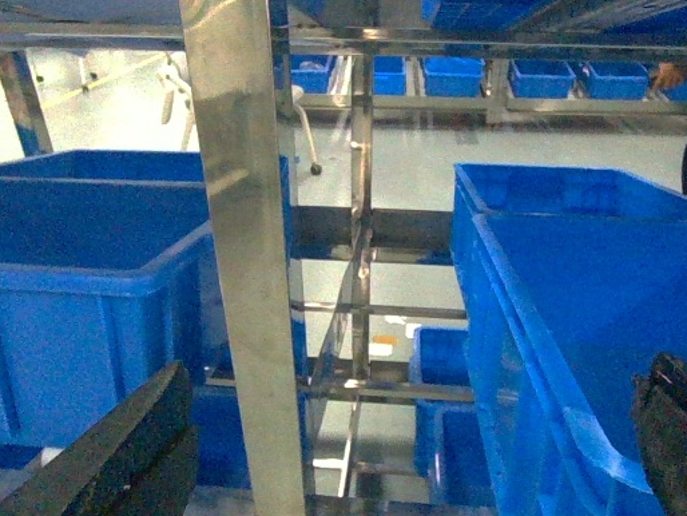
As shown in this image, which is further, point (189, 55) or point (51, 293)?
point (51, 293)

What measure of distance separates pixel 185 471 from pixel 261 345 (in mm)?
210

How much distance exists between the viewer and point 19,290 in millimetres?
426

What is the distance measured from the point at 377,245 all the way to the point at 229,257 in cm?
83.6

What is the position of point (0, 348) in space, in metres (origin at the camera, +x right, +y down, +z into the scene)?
(-0.277, 0.073, 0.450)

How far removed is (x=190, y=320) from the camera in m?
0.507

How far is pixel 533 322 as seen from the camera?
1.141 feet

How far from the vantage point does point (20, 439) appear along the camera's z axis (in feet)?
1.577

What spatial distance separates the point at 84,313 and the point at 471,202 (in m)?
0.491

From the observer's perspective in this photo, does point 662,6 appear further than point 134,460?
Yes

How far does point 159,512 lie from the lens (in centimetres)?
9.1

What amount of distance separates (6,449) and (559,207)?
0.941 m

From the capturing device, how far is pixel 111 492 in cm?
7.9

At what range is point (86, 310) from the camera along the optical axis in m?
0.424

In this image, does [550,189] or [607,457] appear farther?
[550,189]

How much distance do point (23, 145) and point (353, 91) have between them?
0.659 meters

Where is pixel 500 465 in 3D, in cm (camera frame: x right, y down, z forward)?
(11.7, 15.5, 39.6)

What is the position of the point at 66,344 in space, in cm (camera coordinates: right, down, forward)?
(-21.9, 6.8, 43.9)

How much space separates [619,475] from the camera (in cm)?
21.3

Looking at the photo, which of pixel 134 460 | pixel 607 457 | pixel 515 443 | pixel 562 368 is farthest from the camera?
pixel 515 443

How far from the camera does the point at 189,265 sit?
48.6cm

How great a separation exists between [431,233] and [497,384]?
2.192 ft

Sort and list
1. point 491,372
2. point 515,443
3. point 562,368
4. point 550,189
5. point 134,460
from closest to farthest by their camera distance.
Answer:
point 134,460
point 562,368
point 515,443
point 491,372
point 550,189
